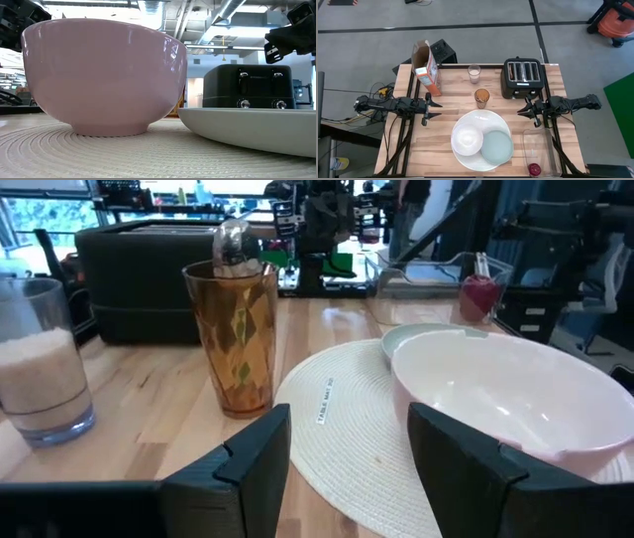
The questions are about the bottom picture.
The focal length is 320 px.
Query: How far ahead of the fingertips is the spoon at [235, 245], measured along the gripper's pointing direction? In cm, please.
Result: 19.6
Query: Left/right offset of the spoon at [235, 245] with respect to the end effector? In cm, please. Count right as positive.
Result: -8.3
